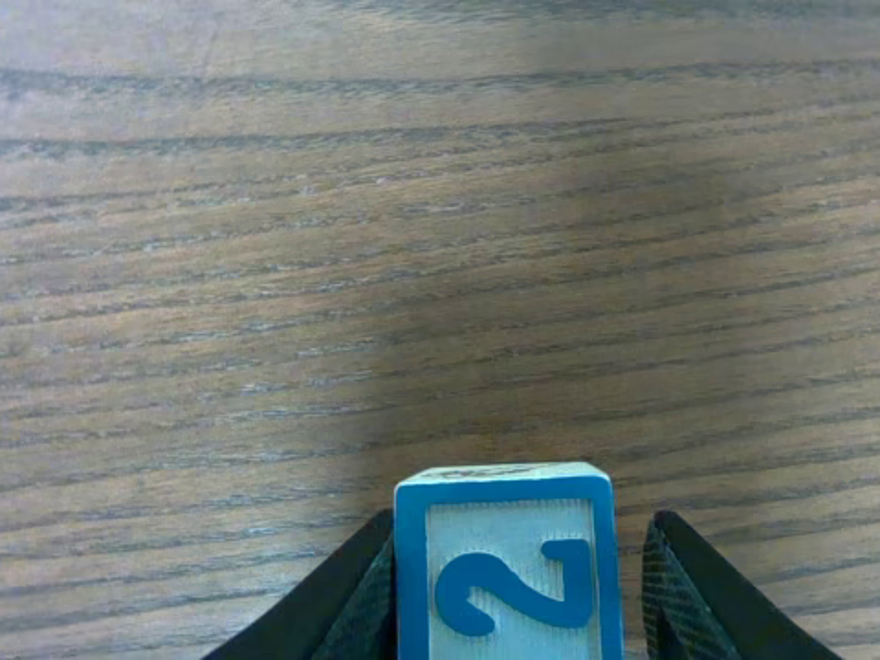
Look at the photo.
TCP centering move for the block:
Left 1 millimetre; up 15 millimetres
